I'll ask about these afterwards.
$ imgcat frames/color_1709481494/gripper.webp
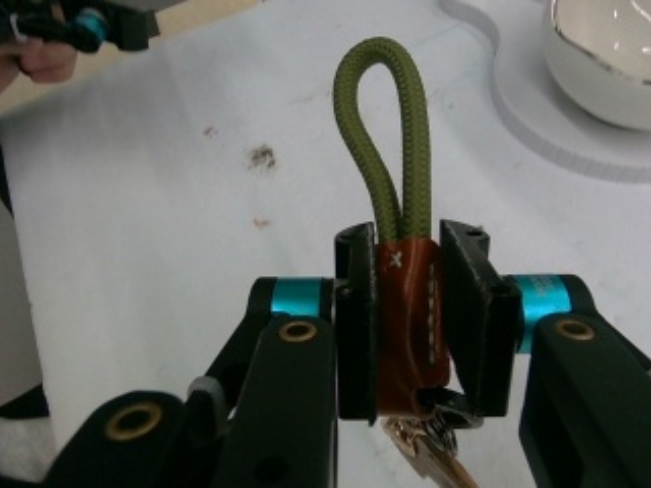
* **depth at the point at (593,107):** 25 cm
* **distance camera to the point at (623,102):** 23 cm
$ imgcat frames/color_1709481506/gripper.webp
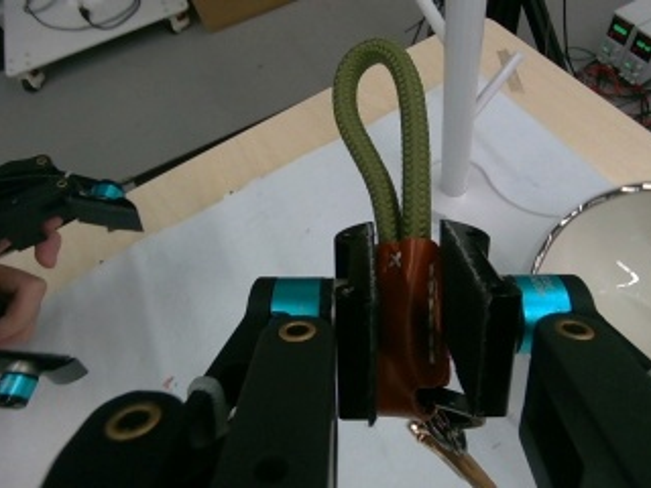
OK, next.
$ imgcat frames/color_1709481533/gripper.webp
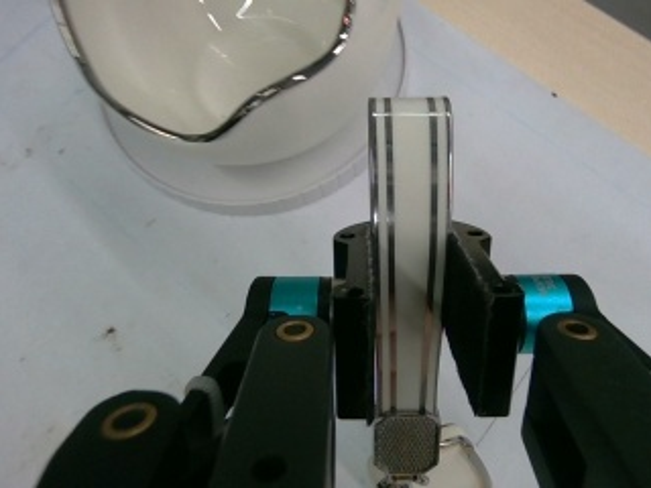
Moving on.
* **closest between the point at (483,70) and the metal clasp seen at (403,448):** The metal clasp seen at (403,448)
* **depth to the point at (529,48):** 26 cm
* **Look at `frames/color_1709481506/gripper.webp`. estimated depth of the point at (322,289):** 8 cm
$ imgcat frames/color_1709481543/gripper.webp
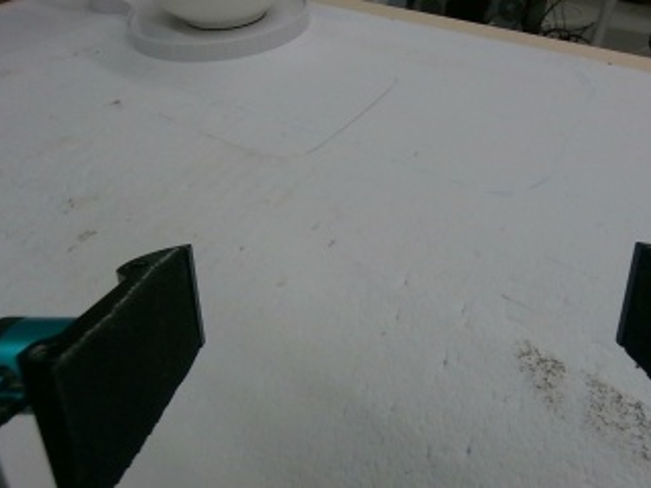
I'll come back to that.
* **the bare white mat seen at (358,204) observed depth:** 24 cm
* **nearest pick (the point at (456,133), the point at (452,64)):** The point at (456,133)
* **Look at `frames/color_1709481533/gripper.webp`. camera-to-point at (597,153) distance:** 22 cm
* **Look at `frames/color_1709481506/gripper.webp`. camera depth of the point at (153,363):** 33 cm
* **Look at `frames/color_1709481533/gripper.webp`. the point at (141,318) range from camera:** 23 cm
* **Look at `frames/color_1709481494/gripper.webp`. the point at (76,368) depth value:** 26 cm
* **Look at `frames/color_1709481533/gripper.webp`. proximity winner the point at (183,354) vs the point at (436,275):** The point at (436,275)
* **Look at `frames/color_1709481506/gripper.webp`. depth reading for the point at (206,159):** 45 cm
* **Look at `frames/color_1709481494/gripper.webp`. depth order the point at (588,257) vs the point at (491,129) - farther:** The point at (491,129)
